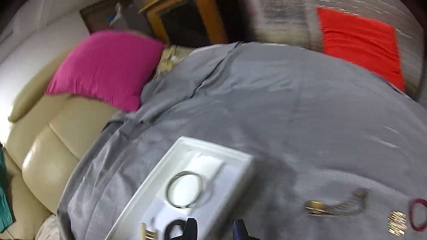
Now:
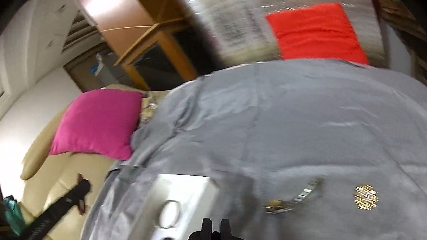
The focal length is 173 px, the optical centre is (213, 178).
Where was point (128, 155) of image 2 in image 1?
[135, 107]
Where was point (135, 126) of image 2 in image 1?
[149, 77]
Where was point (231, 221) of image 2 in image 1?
[270, 216]
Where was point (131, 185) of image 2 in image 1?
[132, 142]
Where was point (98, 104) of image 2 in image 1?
[113, 46]
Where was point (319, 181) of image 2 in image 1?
[364, 194]
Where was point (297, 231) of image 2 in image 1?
out of view
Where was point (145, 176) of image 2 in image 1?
[152, 135]
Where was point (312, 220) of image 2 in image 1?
[353, 233]
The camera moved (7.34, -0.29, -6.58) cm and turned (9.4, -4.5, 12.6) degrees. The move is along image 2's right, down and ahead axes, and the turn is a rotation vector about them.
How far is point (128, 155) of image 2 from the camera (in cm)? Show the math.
In image 1: (135, 107)
Lens distortion: too large to triangulate
Estimated depth ≈ 56.8 cm
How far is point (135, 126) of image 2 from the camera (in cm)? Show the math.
In image 1: (149, 77)
Lens distortion: too large to triangulate
Estimated depth ≈ 63.6 cm
